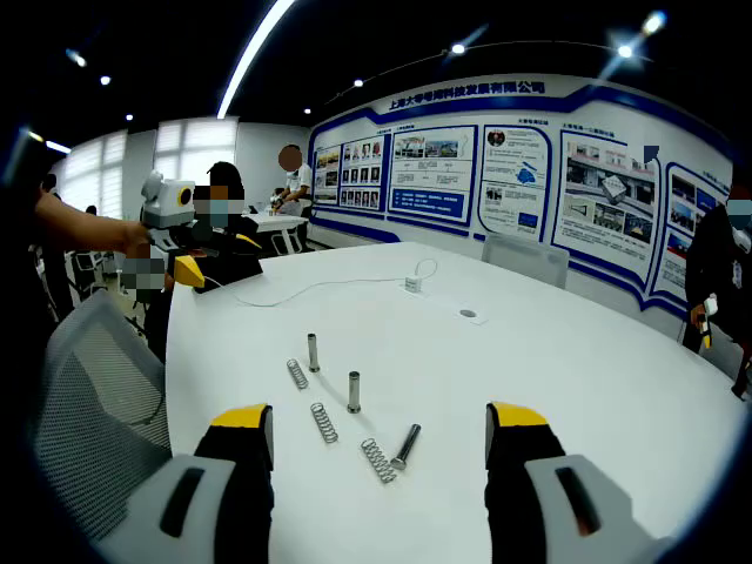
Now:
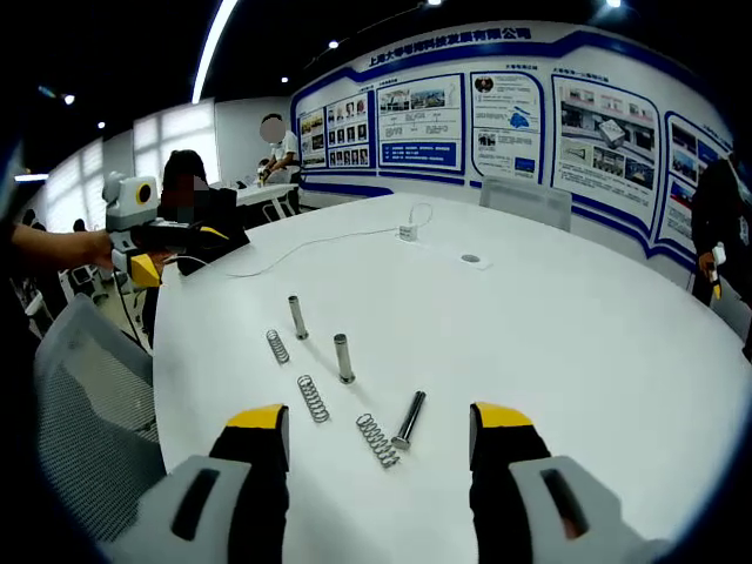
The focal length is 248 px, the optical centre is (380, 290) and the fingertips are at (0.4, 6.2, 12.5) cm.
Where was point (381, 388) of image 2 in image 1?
[383, 419]
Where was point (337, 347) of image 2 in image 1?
[351, 382]
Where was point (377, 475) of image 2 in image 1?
[377, 490]
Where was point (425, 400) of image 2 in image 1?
[420, 432]
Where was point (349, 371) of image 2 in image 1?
[357, 403]
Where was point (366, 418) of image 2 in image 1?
[369, 442]
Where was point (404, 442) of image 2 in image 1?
[402, 463]
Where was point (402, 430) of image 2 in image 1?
[400, 454]
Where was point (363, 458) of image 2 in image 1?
[365, 475]
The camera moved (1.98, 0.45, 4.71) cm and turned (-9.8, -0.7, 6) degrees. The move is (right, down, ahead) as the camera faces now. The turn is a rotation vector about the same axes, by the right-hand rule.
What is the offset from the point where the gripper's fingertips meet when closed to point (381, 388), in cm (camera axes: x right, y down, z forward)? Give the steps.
Match in image 1: (383, 419)
Lens distortion: too large to triangulate
Estimated depth ~ 23.5 cm
Right of the camera ~ 0.1 cm
Down from the camera ~ 9.8 cm
Offset = (right, down, depth) - fingertips = (0.1, 9.8, 23.5) - (0.4, 6.2, 12.5) = (-0.3, 3.6, 11.0) cm
Would closing now pinch that exact spot? no
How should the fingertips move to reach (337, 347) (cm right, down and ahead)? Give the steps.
Match in image 1: (351, 382)
Lens distortion: small
Without the rotation = (351, 382) rotated by (9.8, 0.7, -6) degrees = (363, 338)
Parallax in x = 363 - 337 = 26 px
Pixels from centre = 363 - 380 = -17 px
Depth = (focal length * move right - pixels from centre * move ahead) / parallax = (248 * 1.98 - (-17) * 4.71) / 26 = (491.04 - (-80.07)) / 26 = 571.11 / 26 = 22.0 cm
Right of the camera ~ -3.9 cm
Down from the camera ~ 5.2 cm
Offset = (right, down, depth) - fingertips = (-3.9, 5.2, 22.0) - (0.4, 6.2, 12.5) = (-4.3, -1.0, 9.5) cm
Would closing now pinch that exact spot? no
